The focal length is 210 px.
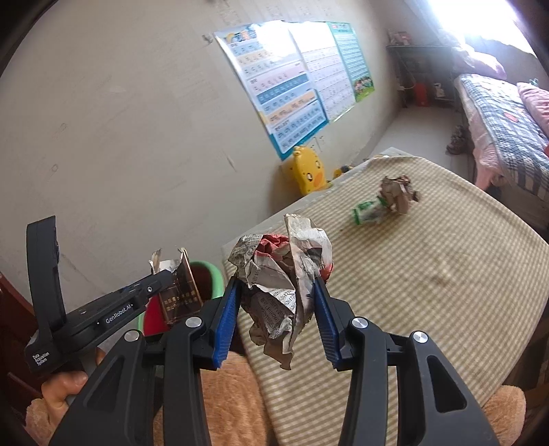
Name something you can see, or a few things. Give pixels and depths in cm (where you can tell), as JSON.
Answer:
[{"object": "wrapper", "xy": [367, 212], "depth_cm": 35.0}, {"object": "yellow duck toy", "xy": [307, 171], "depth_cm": 80.1}, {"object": "carton", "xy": [182, 295], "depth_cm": 22.5}, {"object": "bin", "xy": [206, 278]}, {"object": "newspaper wad", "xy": [285, 288], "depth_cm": 10.2}]

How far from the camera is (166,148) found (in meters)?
0.511

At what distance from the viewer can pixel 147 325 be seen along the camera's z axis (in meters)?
0.387

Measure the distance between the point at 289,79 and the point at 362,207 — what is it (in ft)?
2.301

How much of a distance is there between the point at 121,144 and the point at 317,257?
1.900 feet

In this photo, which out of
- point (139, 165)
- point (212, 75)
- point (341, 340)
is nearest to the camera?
point (341, 340)

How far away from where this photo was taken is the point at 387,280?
0.271 m

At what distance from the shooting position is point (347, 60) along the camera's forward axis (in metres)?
0.928

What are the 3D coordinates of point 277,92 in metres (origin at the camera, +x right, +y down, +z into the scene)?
(0.009, -0.546, 0.699)

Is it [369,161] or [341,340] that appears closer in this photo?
[341,340]

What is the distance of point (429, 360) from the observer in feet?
0.154

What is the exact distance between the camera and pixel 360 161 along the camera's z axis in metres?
1.243

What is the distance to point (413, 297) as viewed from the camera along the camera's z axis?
0.767 ft

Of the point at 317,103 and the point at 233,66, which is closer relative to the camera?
the point at 233,66

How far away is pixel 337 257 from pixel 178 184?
1.593ft

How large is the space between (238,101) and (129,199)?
1.538ft

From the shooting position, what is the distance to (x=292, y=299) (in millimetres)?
98

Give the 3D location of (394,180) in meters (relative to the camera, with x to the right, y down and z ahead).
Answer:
(0.215, -0.091, 0.327)
